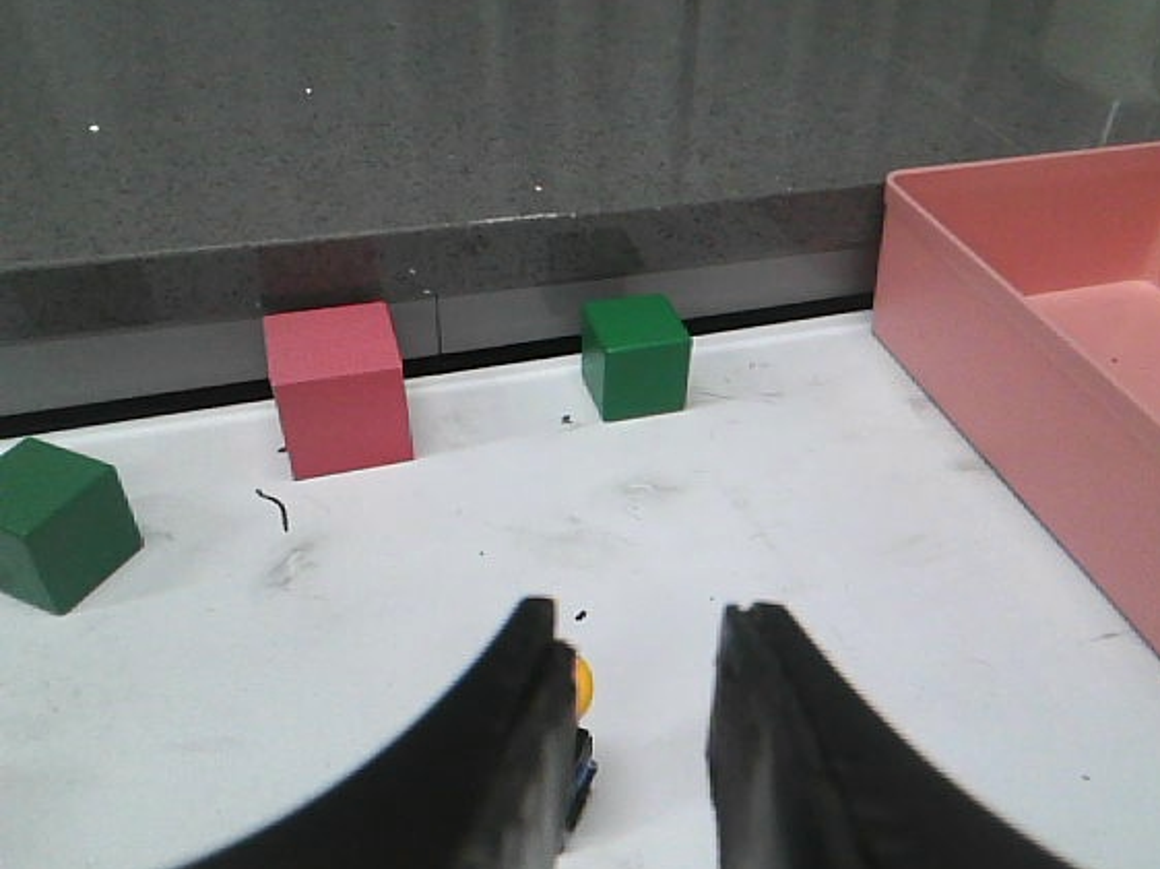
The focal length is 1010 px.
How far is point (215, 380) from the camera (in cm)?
53.9
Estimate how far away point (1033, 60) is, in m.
0.762
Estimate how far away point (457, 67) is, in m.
0.682
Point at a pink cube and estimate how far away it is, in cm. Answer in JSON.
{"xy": [333, 360], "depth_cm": 48.0}
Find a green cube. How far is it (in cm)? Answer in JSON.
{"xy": [67, 517], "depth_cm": 41.8}
